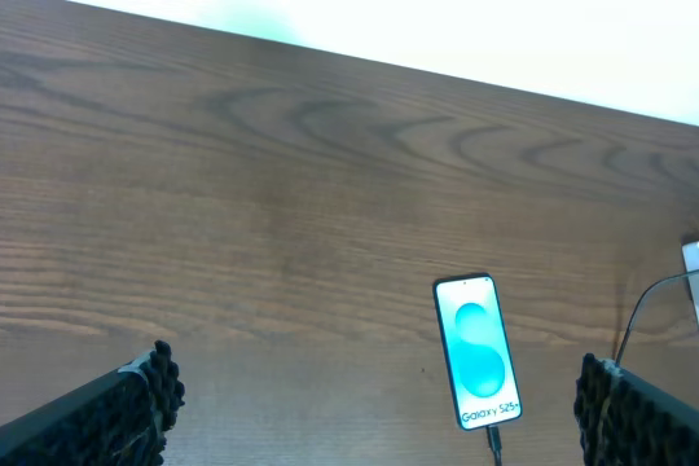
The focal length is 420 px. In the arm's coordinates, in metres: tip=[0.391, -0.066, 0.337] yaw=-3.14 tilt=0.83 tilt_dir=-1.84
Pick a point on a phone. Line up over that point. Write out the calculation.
Phone: pixel (471, 322)
Spot straight below the gripper: (279, 377)
Error right in the picture ≈ 0.204 m
Error up in the picture ≈ 0.061 m
Picture right, in the arm's axes = (cos(yaw), sin(yaw)) = (cos(-3.14), sin(-3.14)) = (-1.000, -0.002)
Picture up, in the arm's axes = (-sin(yaw), cos(yaw)) = (0.002, -1.000)
Move = error right × picture right + error up × picture up = 0.204 × (-1.000, -0.002) + 0.061 × (0.002, -1.000) = (-0.204, -0.061) m
New position = tip + move = (0.391, -0.066) + (-0.204, -0.061) = (0.187, -0.127) m
Distance to move = √((-0.204)² + (-0.061)²) = 0.213 m
Lined up to begin with (within 0.02 m)? 0.213 ≥ 0.02, so no
